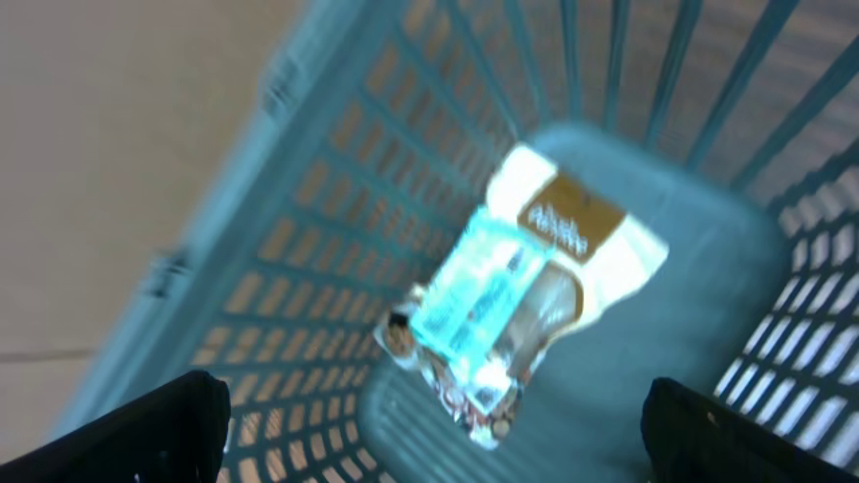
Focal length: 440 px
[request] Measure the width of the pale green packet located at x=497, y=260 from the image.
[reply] Looks like 0.070 meters.
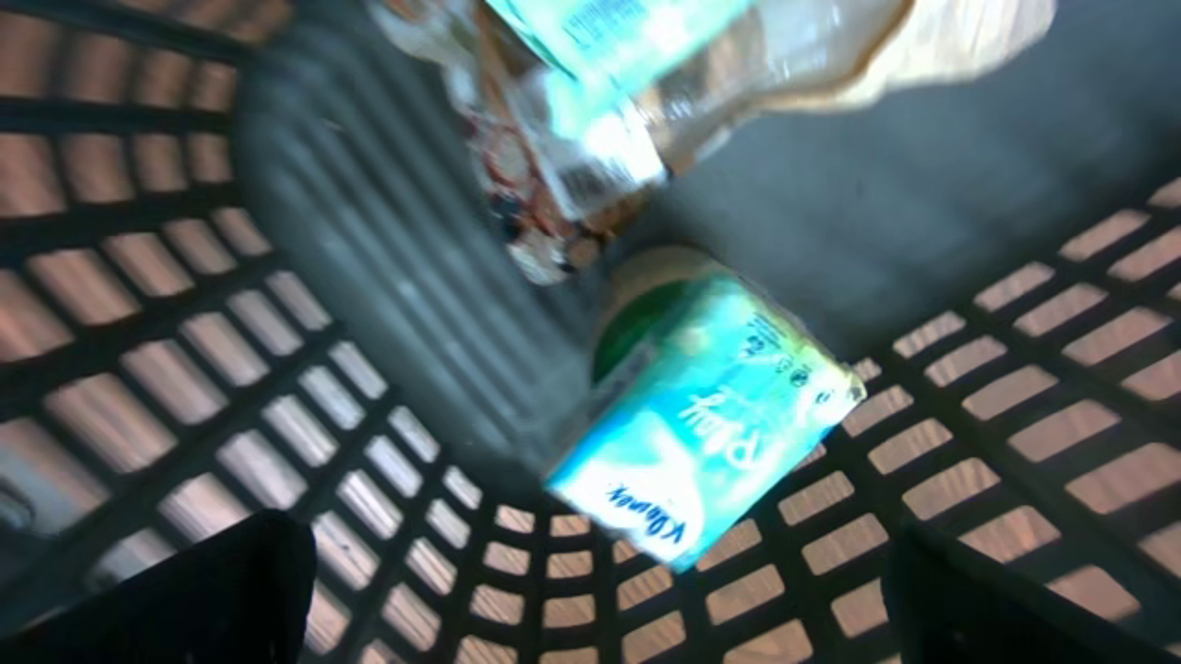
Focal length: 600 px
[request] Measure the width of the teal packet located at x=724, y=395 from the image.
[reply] Looks like 0.075 meters.
